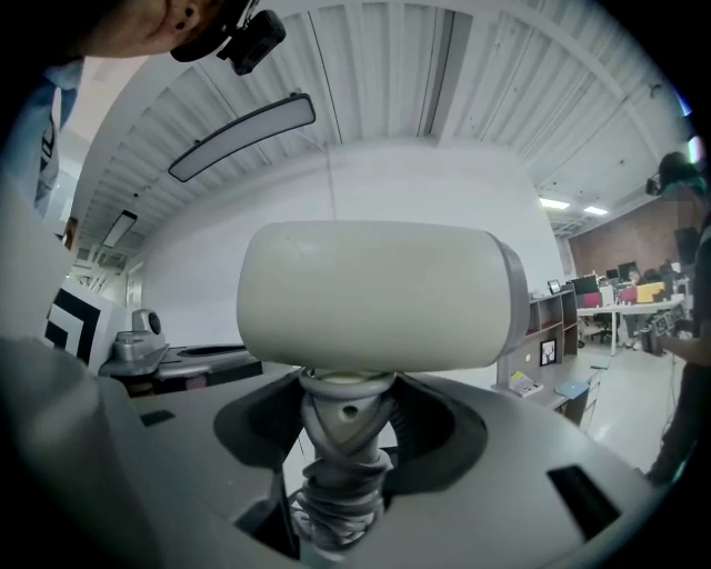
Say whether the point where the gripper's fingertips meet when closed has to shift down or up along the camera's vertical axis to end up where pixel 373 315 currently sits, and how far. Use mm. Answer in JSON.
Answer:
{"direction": "up", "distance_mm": 42}

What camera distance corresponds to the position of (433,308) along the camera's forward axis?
2.38 inches

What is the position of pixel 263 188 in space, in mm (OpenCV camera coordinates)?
(-796, -834, 1235)

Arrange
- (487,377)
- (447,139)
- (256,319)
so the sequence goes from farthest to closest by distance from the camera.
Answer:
(447,139)
(487,377)
(256,319)

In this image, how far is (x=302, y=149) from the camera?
1.241m

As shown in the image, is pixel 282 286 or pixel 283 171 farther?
pixel 283 171

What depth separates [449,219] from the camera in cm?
104.0

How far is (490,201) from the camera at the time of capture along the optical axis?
1.029m

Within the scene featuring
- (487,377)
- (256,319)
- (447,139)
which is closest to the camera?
(256,319)

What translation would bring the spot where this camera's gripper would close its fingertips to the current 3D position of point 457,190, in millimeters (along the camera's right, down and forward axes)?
(777, -767, 961)

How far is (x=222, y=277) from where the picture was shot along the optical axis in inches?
45.67

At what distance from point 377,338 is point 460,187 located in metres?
1.500

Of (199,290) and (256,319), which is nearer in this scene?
(256,319)

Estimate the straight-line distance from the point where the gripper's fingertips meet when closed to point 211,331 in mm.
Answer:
1585

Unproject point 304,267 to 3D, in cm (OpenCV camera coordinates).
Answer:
(-2.0, -0.7, 6.3)

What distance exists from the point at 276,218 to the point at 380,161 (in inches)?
36.95

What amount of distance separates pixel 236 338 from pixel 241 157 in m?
1.545

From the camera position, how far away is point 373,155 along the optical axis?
1179 millimetres

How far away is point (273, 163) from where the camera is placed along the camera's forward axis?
4.169 ft

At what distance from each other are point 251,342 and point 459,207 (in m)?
1.395

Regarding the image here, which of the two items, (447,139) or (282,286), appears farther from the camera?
(447,139)

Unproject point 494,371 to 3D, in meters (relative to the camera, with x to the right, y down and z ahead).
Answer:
(0.929, 0.583, 0.856)

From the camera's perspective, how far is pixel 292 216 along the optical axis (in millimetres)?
1161

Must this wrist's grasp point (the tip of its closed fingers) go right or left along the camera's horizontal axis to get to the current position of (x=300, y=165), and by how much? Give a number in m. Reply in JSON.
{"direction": "left", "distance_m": 0.469}

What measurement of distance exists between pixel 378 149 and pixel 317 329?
162.3 cm

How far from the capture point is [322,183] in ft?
3.865
